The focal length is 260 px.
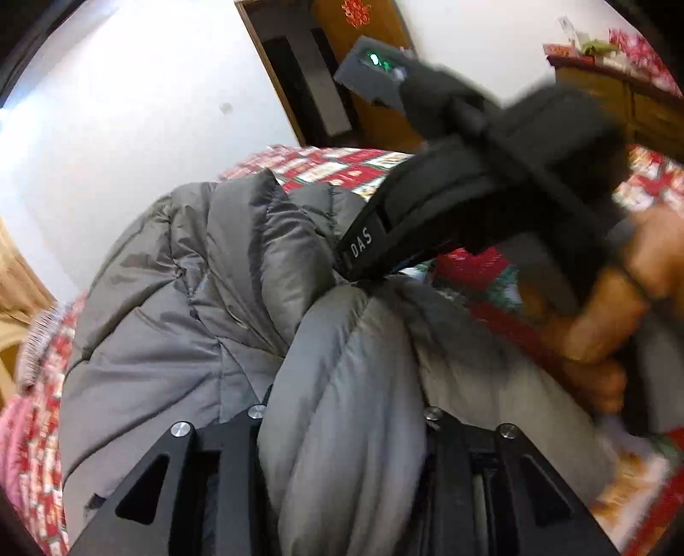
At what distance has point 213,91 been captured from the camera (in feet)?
4.51

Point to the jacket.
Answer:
(193, 308)

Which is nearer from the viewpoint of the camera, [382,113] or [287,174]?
[287,174]

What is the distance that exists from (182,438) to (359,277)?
0.09 metres

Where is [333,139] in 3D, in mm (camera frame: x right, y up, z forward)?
(-170, 2289, 3421)

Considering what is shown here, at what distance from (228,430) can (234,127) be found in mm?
2214

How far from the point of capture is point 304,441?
65mm

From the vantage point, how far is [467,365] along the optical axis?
10.7 cm

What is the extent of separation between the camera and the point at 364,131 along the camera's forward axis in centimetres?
242.4

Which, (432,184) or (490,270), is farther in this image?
(490,270)

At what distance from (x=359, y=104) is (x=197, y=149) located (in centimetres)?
160.5

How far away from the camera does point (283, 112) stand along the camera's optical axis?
1.76 metres

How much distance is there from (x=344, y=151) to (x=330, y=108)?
355.8 cm

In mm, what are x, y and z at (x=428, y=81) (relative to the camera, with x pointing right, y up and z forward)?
(30, 78, 70)

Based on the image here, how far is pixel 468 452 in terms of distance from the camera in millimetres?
61

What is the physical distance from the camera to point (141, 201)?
1.48 metres

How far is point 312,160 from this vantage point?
0.57m

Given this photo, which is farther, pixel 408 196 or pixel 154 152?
pixel 154 152
